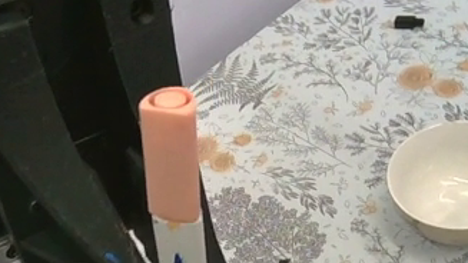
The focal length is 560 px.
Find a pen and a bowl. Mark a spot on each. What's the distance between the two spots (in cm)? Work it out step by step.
Pen: pixel (169, 107), depth ≈ 11.2 cm
Bowl: pixel (462, 177), depth ≈ 51.9 cm
Difference in the image plane ≈ 25.9 cm
Depth difference = 51.9 − 11.2 = 40.7 cm
Total distance = √(difference in the image plane² + depth difference²) = √(25.9² + 40.7²) = 48.2 cm
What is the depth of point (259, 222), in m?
0.605
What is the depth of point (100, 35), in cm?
16.1
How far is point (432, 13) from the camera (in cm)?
68.9
